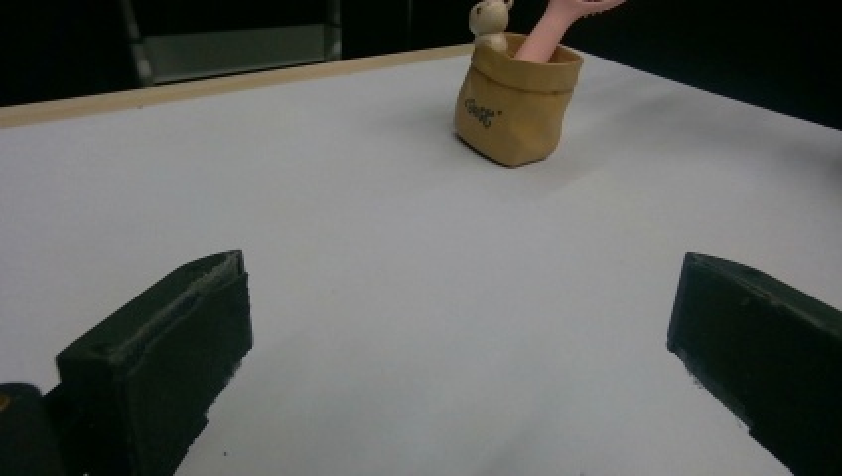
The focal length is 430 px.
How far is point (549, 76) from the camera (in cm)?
28.2
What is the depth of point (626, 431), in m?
0.167
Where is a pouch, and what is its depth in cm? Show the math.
Pixel: (515, 98)
Endpoints: (461, 84), (562, 113)
Size in the image = √((562 - 461)² + (113 - 84)²) = 105 px
Actual size ≈ 7.8 cm
Distance from the camera = focal length · actual size / size in the image = 430 · 7.8 / 105 = 31.9 cm
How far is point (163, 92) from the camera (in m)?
0.413
